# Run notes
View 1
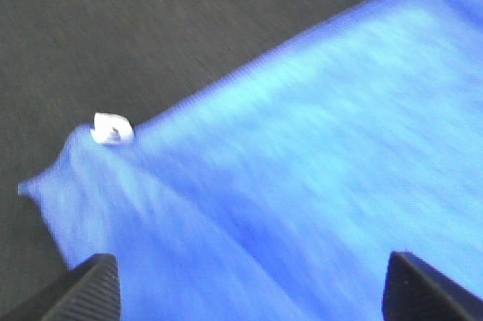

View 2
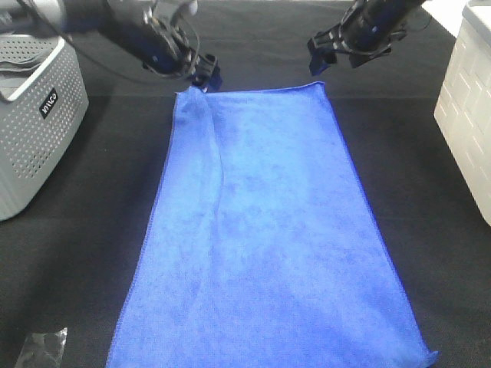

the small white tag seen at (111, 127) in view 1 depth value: 24.2 cm
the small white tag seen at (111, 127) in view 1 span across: 2.2 cm
